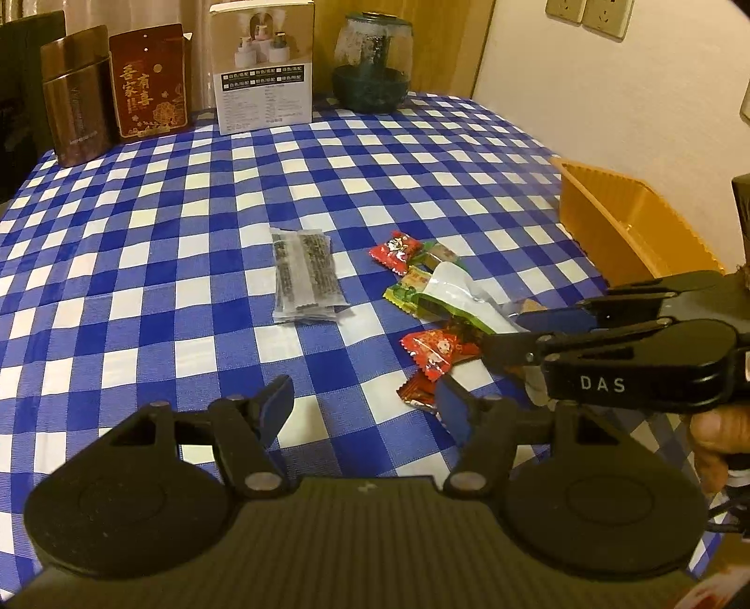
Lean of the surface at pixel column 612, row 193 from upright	16°
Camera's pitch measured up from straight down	41°
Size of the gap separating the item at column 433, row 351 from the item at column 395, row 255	6.1 cm
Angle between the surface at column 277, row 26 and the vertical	1°
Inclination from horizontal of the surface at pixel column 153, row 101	89°
